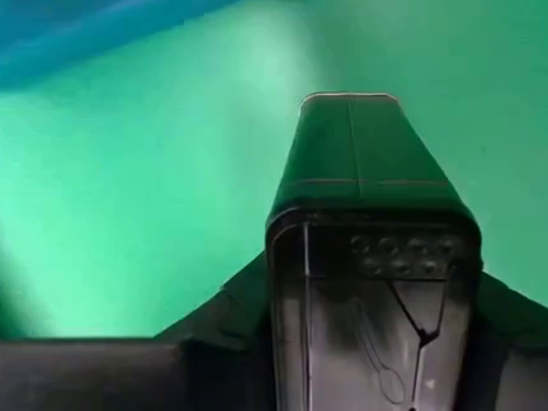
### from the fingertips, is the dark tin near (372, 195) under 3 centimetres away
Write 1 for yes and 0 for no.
0

